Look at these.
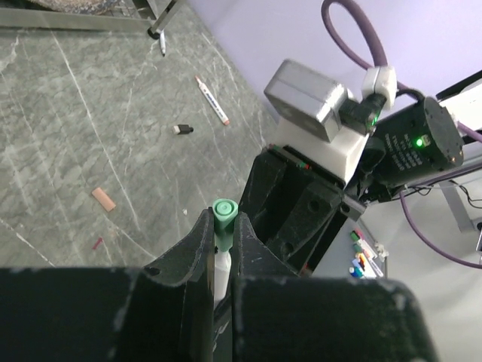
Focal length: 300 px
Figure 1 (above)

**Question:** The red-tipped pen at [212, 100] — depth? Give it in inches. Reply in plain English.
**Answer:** The red-tipped pen at [212, 100] is at a depth of 23.2 in.

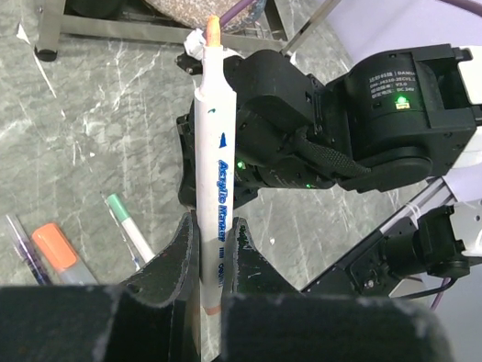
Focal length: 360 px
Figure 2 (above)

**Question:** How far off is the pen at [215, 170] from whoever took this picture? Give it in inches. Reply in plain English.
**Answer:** Seen from the camera, the pen at [215, 170] lies at a depth of 4.4 in.

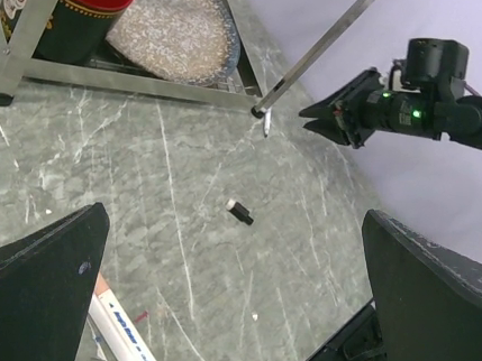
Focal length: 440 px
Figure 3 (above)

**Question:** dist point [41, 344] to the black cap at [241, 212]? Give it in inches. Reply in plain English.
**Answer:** The actual distance between point [41, 344] and the black cap at [241, 212] is close to 17.8 in.

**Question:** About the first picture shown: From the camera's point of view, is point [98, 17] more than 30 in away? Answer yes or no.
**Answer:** no

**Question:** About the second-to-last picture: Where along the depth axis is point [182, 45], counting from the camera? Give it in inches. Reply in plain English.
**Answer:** In camera coordinates, point [182, 45] has a depth of 20.5 in.

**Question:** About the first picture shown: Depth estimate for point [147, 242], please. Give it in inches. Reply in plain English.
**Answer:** The depth of point [147, 242] is 14.9 in.

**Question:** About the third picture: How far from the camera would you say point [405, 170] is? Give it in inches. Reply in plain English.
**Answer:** The picture puts point [405, 170] at a depth of 32.9 in.

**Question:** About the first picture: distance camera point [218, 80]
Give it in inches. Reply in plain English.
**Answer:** Point [218, 80] is at a depth of 25.5 in.

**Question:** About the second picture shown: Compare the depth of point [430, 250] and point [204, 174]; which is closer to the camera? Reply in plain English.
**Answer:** From the camera's viewpoint, the closer of point [430, 250] and point [204, 174] is point [204, 174].

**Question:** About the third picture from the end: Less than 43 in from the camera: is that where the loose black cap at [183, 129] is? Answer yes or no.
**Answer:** yes

